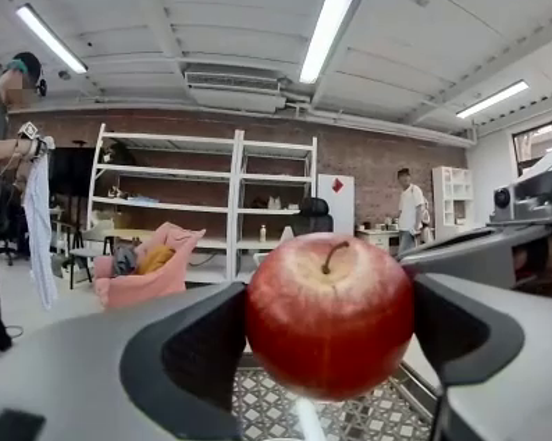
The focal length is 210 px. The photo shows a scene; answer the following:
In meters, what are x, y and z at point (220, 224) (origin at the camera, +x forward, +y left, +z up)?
(2.815, 0.732, -0.064)

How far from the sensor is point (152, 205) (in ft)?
7.530

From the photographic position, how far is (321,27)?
3.712 ft

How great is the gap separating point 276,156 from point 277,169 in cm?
17.6

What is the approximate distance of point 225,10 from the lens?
128.7 centimetres

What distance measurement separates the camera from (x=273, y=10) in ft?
4.121

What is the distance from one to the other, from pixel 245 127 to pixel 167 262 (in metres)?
2.218

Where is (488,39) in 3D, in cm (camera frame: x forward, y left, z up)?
(87.2, -201.4, 170.3)

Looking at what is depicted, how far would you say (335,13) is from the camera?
976 mm

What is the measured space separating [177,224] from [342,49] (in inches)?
111.56

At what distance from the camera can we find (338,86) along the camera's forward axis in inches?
92.57

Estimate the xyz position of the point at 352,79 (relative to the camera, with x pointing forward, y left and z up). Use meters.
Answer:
(2.139, -0.918, 1.770)

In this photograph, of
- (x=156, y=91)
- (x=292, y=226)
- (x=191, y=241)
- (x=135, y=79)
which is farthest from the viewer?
(x=156, y=91)

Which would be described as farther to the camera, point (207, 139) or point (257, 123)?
point (257, 123)

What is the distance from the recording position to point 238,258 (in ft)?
8.516

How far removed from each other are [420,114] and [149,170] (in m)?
3.852

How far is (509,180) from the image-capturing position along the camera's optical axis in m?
2.212

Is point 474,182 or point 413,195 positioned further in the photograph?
point 474,182

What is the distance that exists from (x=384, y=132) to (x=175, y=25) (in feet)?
10.616

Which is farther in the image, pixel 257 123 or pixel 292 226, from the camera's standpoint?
pixel 257 123

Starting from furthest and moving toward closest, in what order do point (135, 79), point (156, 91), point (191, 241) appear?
point (156, 91)
point (135, 79)
point (191, 241)

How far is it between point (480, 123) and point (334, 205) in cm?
351.5

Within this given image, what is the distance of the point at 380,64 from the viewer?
175.0 centimetres
